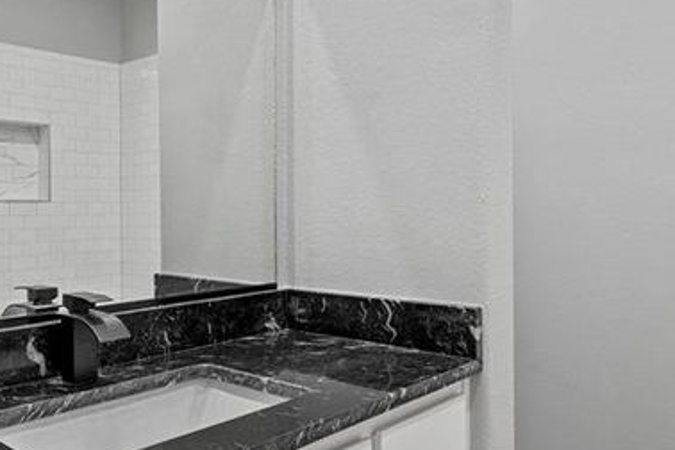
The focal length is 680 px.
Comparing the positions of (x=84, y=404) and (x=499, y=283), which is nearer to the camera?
(x=84, y=404)

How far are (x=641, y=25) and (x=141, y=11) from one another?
1.48 metres

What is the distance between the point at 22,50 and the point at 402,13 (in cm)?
78

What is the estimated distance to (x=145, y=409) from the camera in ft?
4.12

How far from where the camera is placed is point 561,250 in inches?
88.4

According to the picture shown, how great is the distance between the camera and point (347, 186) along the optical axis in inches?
64.0

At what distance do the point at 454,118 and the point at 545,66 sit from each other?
3.24 ft

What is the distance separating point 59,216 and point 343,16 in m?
0.79

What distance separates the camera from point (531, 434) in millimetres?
2333

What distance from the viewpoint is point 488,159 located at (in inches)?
54.9

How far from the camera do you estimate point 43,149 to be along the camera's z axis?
131cm

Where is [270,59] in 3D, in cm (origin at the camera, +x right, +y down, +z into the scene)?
(-17, -42, 173)

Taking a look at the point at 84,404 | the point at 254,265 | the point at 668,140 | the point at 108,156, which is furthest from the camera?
the point at 668,140

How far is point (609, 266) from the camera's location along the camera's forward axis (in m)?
2.14

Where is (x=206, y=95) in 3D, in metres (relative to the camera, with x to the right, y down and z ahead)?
(-0.31, -0.31, 1.62)

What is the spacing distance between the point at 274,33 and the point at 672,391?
5.12 feet

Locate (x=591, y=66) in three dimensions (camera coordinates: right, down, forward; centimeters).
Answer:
(82, -51, 215)

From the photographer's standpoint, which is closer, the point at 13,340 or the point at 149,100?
the point at 13,340

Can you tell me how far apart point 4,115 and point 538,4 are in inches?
67.7

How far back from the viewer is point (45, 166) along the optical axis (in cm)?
132

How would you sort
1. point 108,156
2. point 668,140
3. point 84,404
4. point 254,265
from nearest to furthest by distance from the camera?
point 84,404
point 108,156
point 254,265
point 668,140

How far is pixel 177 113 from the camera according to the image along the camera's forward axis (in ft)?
5.12

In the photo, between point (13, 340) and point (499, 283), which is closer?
point (13, 340)
